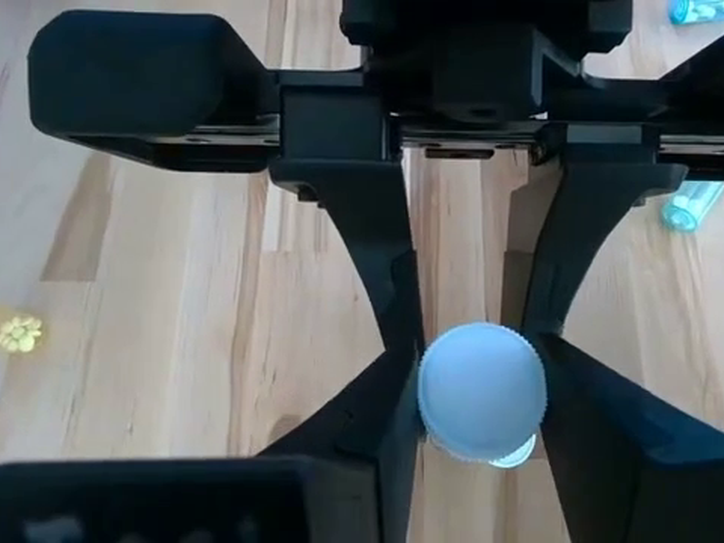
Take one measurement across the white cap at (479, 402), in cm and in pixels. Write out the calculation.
Real span ≈ 2.6 cm
Edges: (469, 459), (494, 325)
Span in pixels = √((494 - 469)² + (459 - 325)²) = 136 px
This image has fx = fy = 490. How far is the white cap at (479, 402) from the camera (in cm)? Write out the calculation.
Depth = focal length · real span / span in pixels = 490 · 2.6 / 136 = 9.4 cm
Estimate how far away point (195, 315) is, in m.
0.273
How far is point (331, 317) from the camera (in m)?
0.275
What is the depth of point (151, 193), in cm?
29.4
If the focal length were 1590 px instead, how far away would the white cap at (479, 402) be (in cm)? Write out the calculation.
Depth = focal length · real span / span in pixels = 1590 · 2.6 / 136 = 30.4 cm
